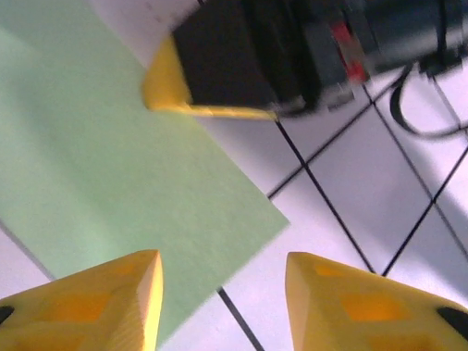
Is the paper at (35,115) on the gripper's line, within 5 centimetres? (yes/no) no
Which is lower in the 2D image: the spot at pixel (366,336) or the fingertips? the spot at pixel (366,336)
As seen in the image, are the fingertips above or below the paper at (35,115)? below
